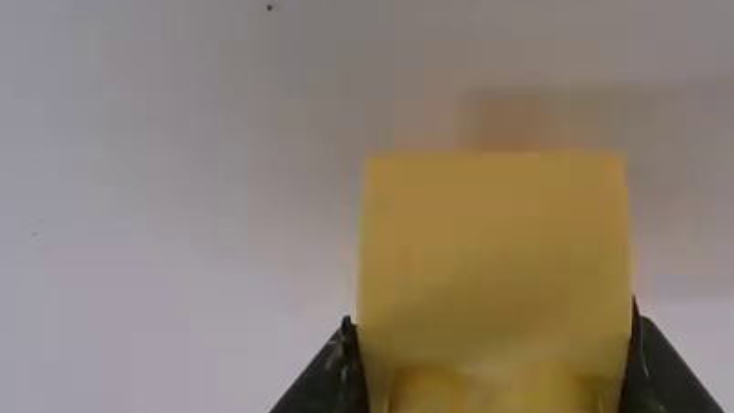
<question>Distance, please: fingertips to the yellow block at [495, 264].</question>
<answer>1.9 cm</answer>
